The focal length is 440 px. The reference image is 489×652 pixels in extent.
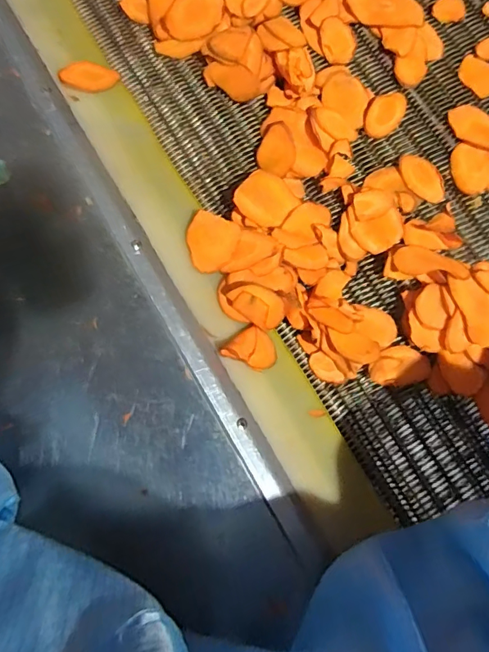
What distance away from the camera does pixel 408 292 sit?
0.38 metres

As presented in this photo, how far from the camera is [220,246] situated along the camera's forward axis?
1.210ft

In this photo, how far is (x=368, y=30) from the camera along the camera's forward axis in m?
0.39

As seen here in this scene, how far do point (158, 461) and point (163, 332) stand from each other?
93 mm

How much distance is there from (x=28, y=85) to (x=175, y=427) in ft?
1.03

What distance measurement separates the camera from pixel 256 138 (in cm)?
40.2

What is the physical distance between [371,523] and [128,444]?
0.614 ft

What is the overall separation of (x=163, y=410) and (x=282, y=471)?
0.323 ft

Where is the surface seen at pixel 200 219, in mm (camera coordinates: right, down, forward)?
(-35, -94, 367)

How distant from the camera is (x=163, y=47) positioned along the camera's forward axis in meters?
0.42

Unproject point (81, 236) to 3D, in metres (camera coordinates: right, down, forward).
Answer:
(-0.129, -0.077, 0.363)

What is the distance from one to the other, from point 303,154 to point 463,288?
18.7 cm

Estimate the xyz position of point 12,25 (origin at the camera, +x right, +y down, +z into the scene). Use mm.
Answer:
(-207, -274, 378)

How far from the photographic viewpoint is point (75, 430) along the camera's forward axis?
0.36m

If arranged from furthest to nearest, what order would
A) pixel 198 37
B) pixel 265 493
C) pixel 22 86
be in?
pixel 198 37 > pixel 22 86 > pixel 265 493

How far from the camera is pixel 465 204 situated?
1.253 ft

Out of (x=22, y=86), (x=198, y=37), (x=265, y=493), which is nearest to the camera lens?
(x=265, y=493)

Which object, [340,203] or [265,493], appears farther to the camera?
[340,203]

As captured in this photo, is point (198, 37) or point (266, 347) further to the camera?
point (198, 37)

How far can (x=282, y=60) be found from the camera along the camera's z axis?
37.8cm

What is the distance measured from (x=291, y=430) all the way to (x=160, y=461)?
99mm

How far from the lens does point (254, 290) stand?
0.35 m
